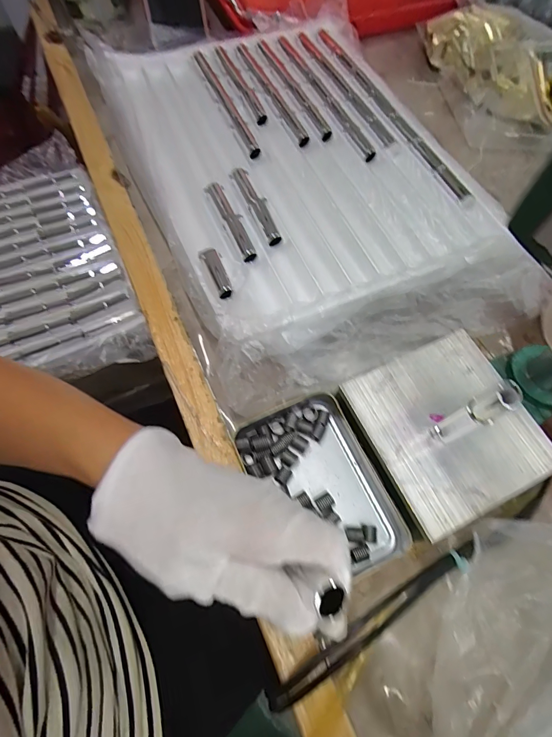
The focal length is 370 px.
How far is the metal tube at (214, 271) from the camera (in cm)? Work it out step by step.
Endpoints: (205, 249), (229, 297)
Physical span ≈ 4.8 cm
Span in the image = sqrt((229 - 205)^2 + (297 - 249)^2) = 54 px
Depth = focal length * physical span / span in the image = 370 * 4.8 / 54 = 32.9 cm
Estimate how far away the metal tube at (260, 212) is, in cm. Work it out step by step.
Endpoints: (238, 168), (277, 244)
Physical span ≈ 8.7 cm
Span in the image = sqrt((277 - 238)^2 + (244 - 168)^2) = 85 px
Depth = focal length * physical span / span in the image = 370 * 8.7 / 85 = 37.9 cm
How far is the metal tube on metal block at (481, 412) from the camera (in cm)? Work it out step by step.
Endpoints: (433, 439), (519, 388)
Physical span ≈ 6.4 cm
Span in the image = sqrt((519 - 433)^2 + (439 - 388)^2) = 100 px
Depth = focal length * physical span / span in the image = 370 * 6.4 / 100 = 23.7 cm
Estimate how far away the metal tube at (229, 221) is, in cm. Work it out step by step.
Endpoints: (211, 183), (253, 260)
Physical span ≈ 8.6 cm
Span in the image = sqrt((253 - 211)^2 + (260 - 183)^2) = 88 px
Depth = focal length * physical span / span in the image = 370 * 8.6 / 88 = 36.2 cm
